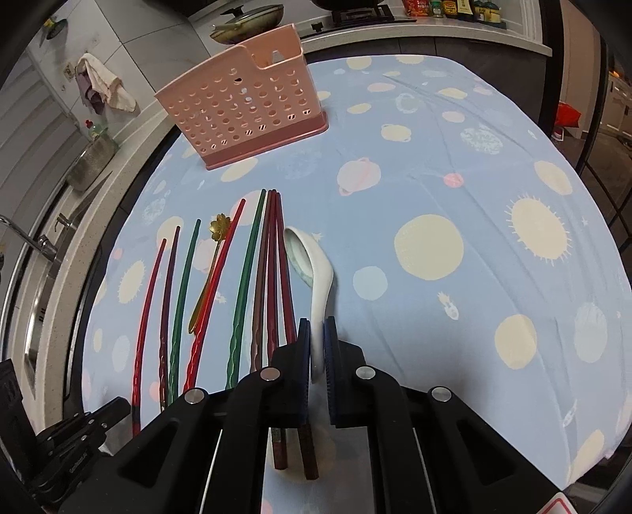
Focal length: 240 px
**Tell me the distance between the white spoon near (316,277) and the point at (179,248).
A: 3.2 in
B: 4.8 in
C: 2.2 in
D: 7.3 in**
D: 7.3 in

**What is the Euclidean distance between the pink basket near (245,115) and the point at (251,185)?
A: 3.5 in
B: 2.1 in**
A: 3.5 in

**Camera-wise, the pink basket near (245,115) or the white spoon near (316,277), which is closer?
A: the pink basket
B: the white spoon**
B: the white spoon

